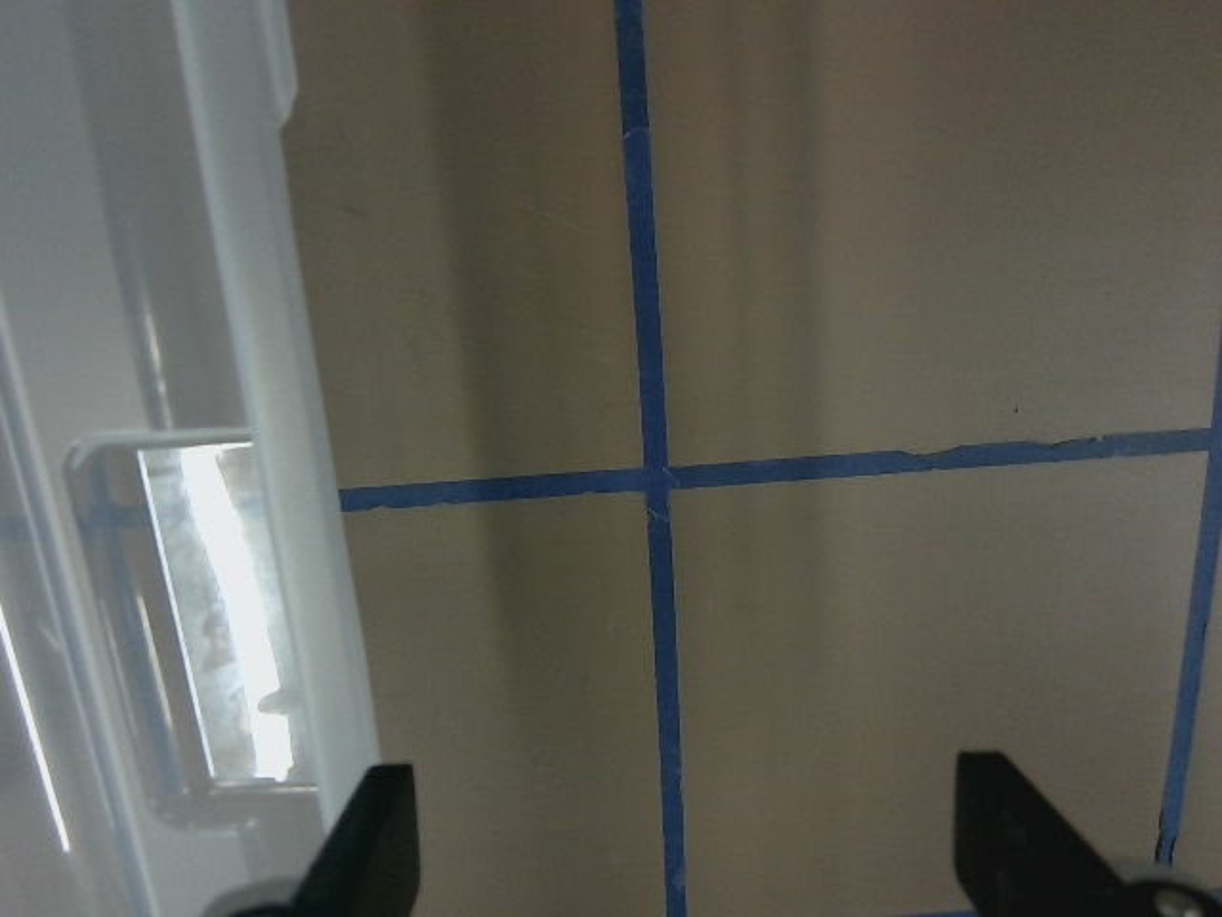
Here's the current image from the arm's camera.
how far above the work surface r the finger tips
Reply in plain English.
The tool tip's height over the work surface is 21.5 centimeters.

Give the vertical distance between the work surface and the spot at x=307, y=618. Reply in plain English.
Measured up from the work surface, the spot at x=307, y=618 is at 19.0 centimeters.

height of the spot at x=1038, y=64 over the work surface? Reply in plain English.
Relative to the work surface, the height of the spot at x=1038, y=64 is 0.0 centimeters.

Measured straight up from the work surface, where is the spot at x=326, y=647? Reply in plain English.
Relative to the work surface, the height of the spot at x=326, y=647 is 19.0 centimeters.

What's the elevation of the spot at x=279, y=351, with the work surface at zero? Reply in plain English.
Measured up from the work surface, the spot at x=279, y=351 is at 18.5 centimeters.

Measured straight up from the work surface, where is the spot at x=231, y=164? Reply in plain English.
Measured up from the work surface, the spot at x=231, y=164 is at 19.1 centimeters.

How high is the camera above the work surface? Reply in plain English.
The lens's height over the work surface is 35.2 centimeters.

